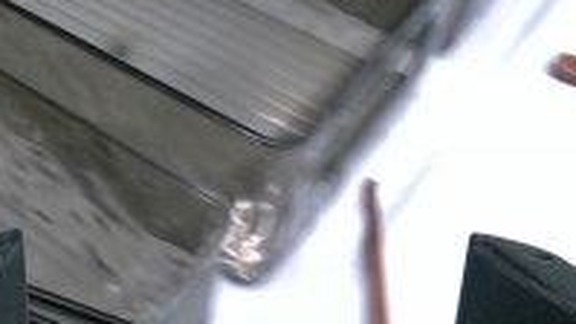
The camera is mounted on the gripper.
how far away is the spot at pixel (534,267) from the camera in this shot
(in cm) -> 9.0
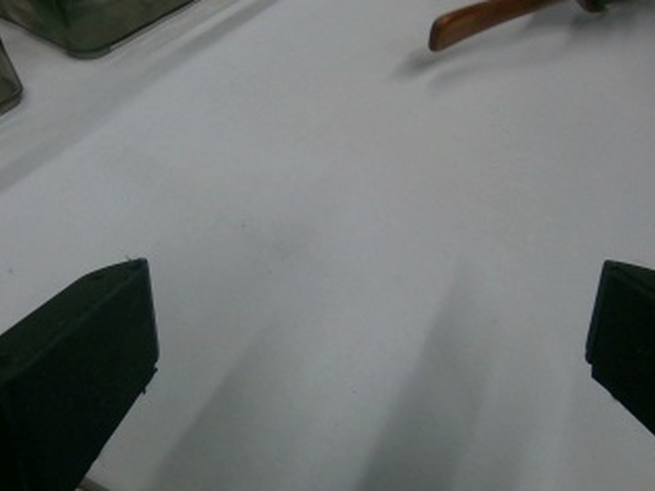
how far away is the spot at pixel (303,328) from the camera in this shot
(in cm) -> 13.4
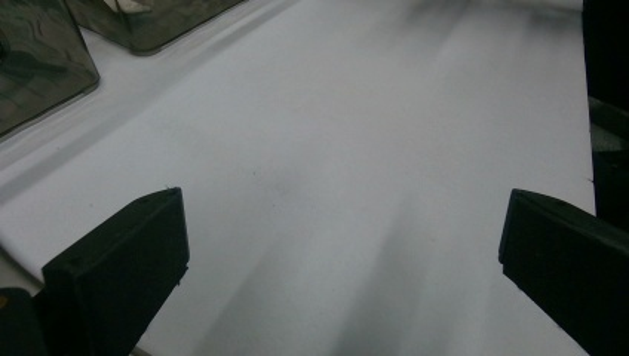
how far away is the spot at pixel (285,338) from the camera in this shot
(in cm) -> 11.4
